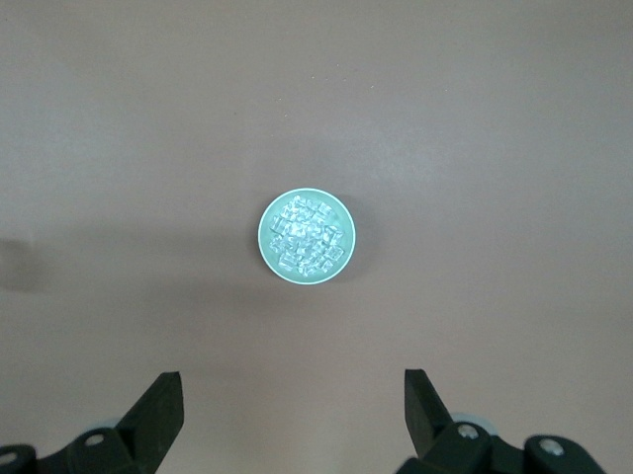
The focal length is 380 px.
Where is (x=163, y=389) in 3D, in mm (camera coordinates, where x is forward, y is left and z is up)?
(133, 54, -53)

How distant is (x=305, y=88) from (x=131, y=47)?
259 mm

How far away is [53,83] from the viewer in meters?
0.557

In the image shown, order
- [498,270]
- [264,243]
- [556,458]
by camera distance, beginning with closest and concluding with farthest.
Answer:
[556,458] < [264,243] < [498,270]

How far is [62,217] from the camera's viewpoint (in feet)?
1.908

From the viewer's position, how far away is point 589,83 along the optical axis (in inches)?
21.68

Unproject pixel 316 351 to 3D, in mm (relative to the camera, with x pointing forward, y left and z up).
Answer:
(605, 3, -178)

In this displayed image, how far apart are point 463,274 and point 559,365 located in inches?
8.69

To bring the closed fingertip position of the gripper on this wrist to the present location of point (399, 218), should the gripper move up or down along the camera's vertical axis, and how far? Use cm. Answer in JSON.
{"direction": "up", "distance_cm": 9.0}

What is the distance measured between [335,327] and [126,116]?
44.9cm

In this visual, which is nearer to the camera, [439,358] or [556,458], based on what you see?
[556,458]

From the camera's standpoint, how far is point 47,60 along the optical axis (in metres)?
0.553

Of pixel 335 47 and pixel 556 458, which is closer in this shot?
pixel 556 458

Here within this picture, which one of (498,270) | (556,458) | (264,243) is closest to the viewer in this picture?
(556,458)

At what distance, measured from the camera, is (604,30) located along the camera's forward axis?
0.541m

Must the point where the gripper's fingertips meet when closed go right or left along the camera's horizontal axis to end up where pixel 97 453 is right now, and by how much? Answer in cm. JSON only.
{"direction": "left", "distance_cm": 4.6}

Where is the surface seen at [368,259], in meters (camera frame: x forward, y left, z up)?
(0.586, -0.076, -0.032)

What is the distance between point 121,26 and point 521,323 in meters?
0.749

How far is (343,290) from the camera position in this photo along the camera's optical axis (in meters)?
0.593

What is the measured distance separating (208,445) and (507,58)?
761 mm

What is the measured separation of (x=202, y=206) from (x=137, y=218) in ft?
0.332

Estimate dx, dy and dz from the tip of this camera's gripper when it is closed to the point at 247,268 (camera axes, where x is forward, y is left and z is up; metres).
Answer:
(0.426, 0.098, 0.014)

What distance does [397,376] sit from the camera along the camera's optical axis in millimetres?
610

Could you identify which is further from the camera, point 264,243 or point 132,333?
point 132,333

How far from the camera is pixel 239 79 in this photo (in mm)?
554

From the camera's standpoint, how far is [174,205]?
0.578 m

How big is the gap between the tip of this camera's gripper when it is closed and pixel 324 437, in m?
0.533
